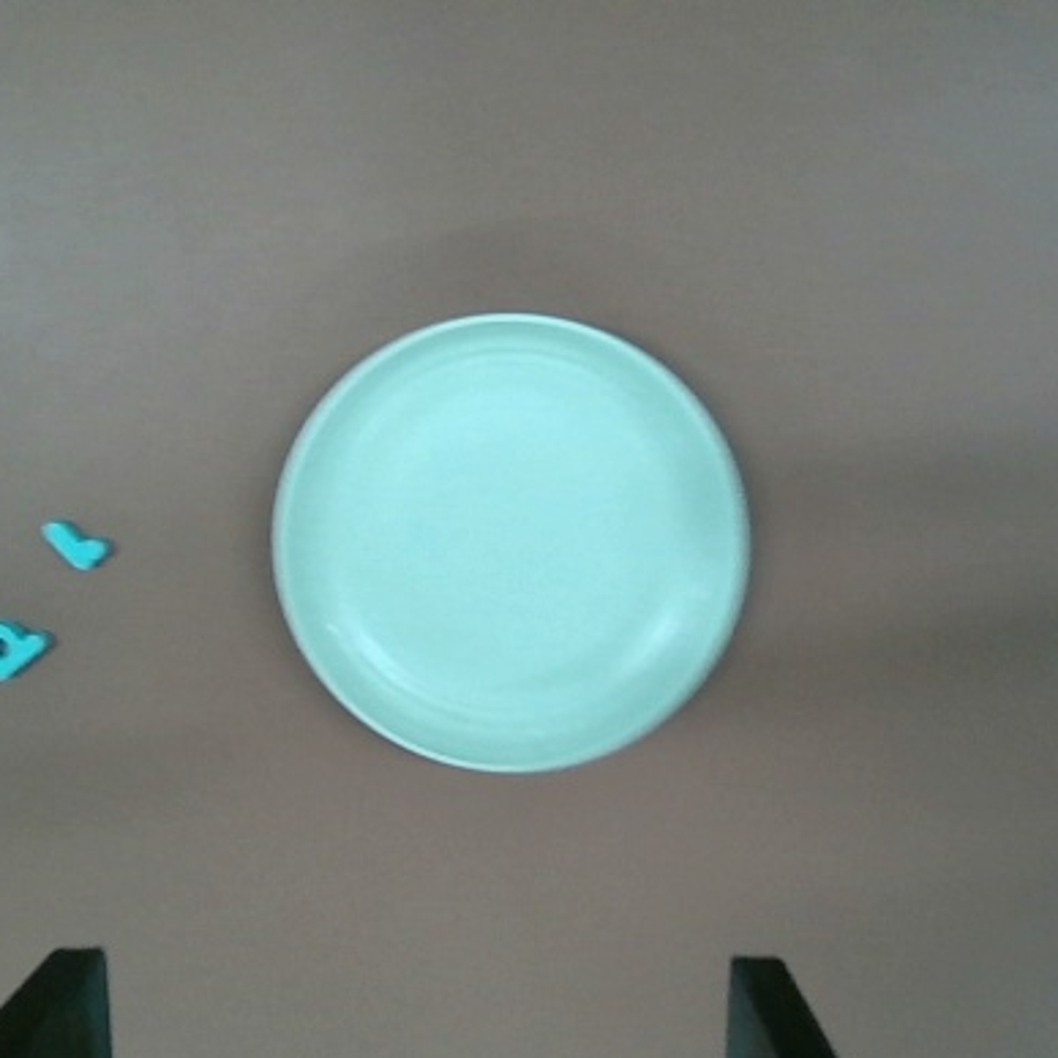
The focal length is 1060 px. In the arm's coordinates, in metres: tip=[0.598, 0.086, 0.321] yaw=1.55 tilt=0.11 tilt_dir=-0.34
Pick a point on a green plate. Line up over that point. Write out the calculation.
Green plate: at (514, 541)
Going straight down, the gripper lands at: (492, 571)
Offset right in the image ≈ 0.010 m
Offset up in the image ≈ 0.013 m
Image right, in the arm's axes = (cos(yaw), sin(yaw)) = (cos(1.55), sin(1.55)) = (0.021, 1.000)
Image up, in the arm's axes = (-sin(yaw), cos(yaw)) = (-1.000, 0.021)
Move = offset right × image right + offset up × image up = 0.010 × (0.021, 1.000) + 0.013 × (-1.000, 0.021) = (-0.013, 0.010) m
Goal = tip + move = (0.598, 0.086) + (-0.013, 0.010) = (0.585, 0.096) m
Distance to move = √((-0.013)² + 0.010²) = 0.016 m
Lined up before moving (within 0.02 m)? 0.016 < 0.02, so yes
